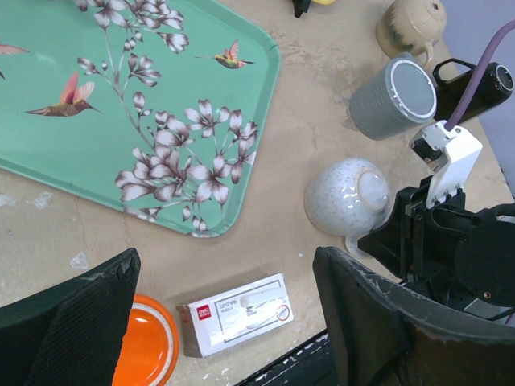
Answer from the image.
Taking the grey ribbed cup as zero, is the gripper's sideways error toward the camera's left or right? left
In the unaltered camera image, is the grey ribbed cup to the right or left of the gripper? right
